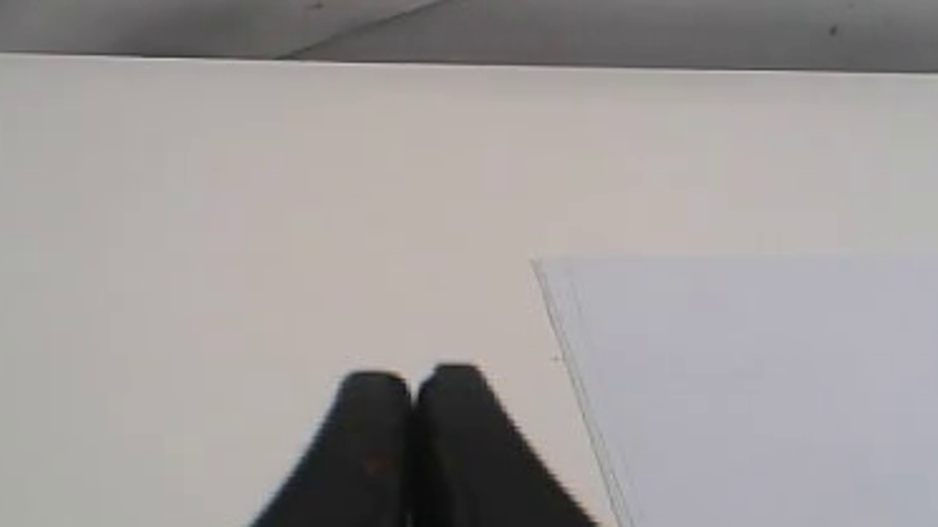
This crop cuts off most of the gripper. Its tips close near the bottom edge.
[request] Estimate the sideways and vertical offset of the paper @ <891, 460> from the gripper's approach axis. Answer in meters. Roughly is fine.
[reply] 0.17 m to the right, 0.18 m down.
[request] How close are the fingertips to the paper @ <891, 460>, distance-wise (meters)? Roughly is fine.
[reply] Approx. 0.37 m.
